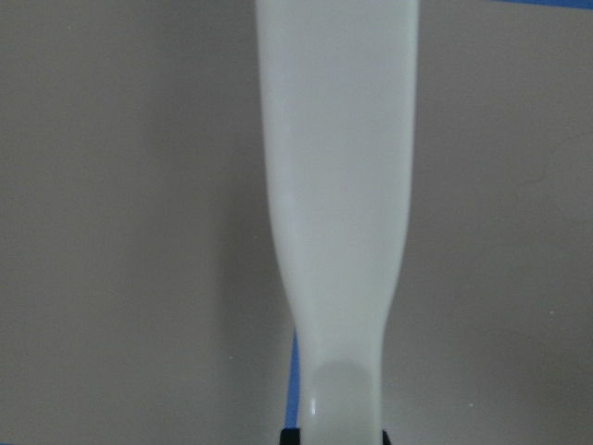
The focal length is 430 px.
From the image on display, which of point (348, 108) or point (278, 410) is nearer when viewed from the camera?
point (348, 108)

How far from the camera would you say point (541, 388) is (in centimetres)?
35.1

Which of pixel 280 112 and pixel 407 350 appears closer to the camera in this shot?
pixel 280 112

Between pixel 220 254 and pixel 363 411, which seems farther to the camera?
pixel 220 254

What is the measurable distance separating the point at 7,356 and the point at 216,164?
238 millimetres

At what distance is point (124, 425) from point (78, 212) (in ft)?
0.603

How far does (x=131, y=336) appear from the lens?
351mm

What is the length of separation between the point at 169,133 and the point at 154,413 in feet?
0.760

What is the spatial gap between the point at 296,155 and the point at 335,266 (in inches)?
1.38

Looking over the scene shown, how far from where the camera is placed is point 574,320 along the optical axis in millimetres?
343

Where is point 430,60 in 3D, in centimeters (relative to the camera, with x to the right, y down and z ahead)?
(9.8, -11.8, 31.6)

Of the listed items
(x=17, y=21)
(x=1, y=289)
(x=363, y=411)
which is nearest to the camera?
(x=363, y=411)

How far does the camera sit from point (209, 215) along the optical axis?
337mm

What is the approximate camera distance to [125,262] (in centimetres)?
34.3

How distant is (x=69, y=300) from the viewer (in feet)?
1.139

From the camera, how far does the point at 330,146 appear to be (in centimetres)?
12.6

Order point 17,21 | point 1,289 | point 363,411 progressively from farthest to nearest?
point 1,289 > point 17,21 > point 363,411

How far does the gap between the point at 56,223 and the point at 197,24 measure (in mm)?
190

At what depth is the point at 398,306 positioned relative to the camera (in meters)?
0.344

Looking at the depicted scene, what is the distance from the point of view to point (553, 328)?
34.4 centimetres

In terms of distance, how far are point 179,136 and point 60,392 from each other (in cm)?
23.7

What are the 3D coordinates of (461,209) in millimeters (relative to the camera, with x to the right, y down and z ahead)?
(127, -9, 332)

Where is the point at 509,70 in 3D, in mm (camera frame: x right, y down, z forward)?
(156, -111, 316)
